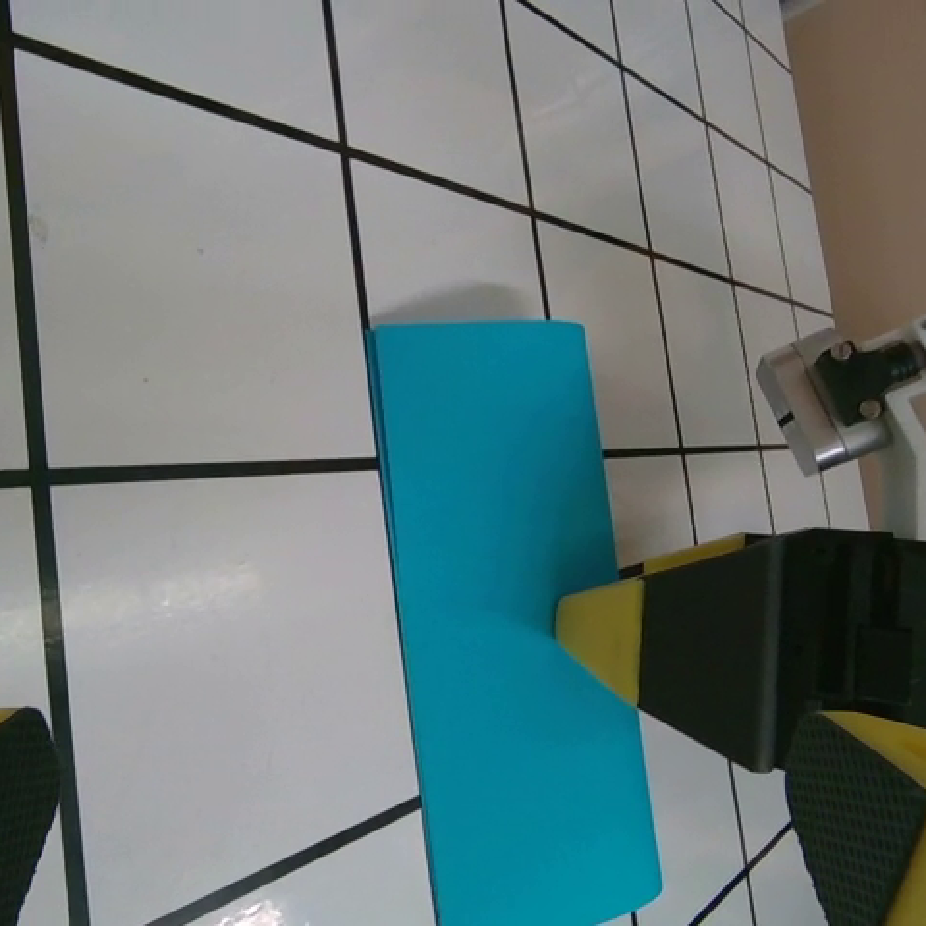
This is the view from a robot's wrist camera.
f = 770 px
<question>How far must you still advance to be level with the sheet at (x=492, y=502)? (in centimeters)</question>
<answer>14.6 centimeters.</answer>
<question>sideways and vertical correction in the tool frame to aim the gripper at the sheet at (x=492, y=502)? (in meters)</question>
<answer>Right by 0.024 meters, then down by 0.047 meters.</answer>
